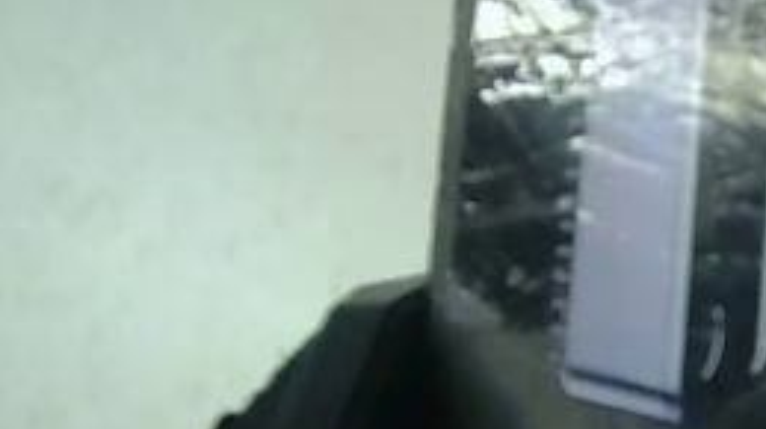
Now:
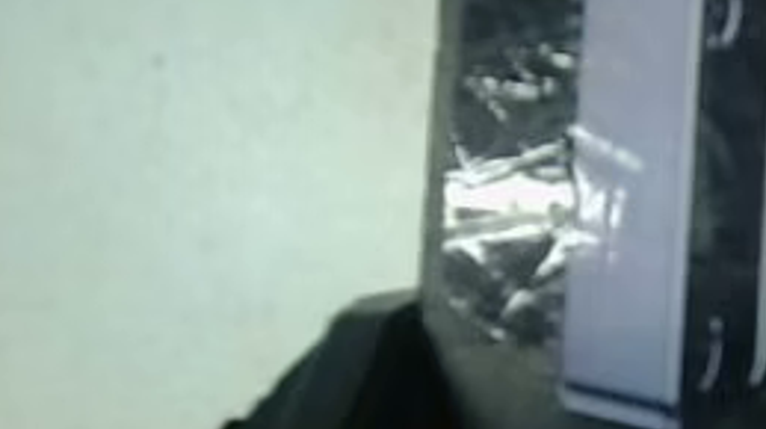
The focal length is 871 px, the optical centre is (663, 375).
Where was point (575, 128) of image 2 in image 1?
moved
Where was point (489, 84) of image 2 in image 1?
moved
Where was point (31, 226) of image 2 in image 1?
out of view
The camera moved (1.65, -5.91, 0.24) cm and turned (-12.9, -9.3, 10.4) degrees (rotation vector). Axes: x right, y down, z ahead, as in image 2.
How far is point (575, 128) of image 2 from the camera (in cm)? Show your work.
In image 1: it moved, so can't triangulate
Estimated depth ≈ 10.4 cm
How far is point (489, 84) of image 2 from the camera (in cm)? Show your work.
In image 1: it moved, so can't triangulate
Estimated depth ≈ 10.7 cm
